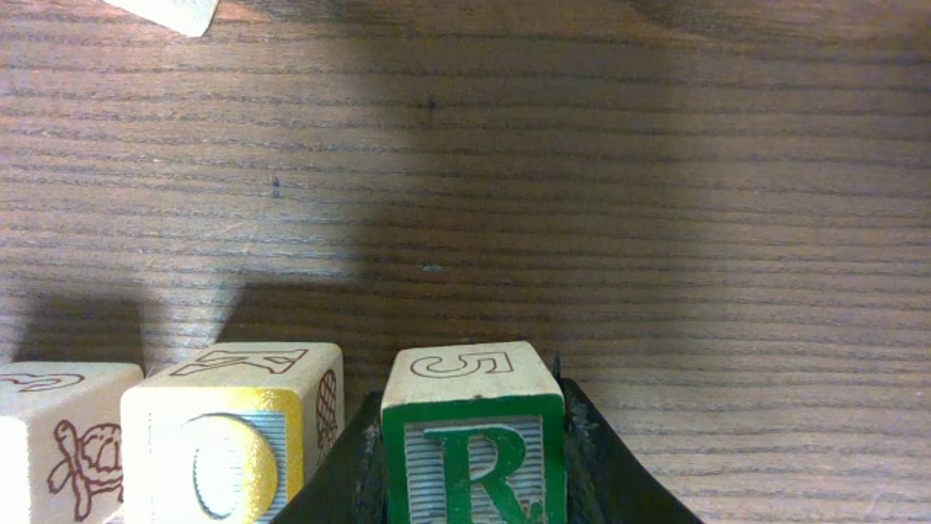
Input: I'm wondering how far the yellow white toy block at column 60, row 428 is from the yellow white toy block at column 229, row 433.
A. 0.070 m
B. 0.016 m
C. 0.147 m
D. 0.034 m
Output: D
